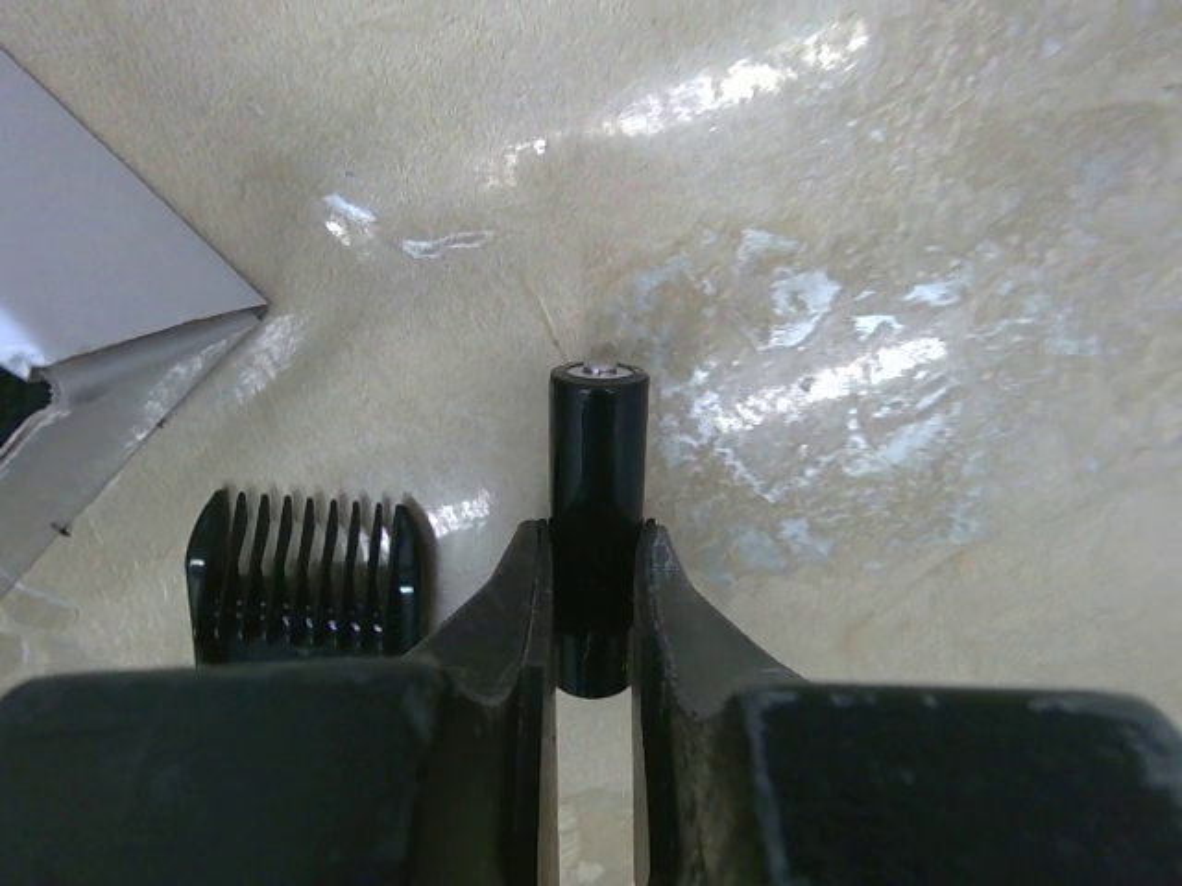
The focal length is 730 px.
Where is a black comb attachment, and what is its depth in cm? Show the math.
Position in the image: (277, 591)
Endpoints: (187, 576), (423, 576)
Apparent size = 423 - 187 = 236 px
Actual size ≈ 4.9 cm
Distance from the camera = focal length × actual size / apparent size = 730 × 4.9 / 236 = 15.2 cm
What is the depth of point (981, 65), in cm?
13.1
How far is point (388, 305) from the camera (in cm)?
14.2
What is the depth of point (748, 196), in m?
0.14
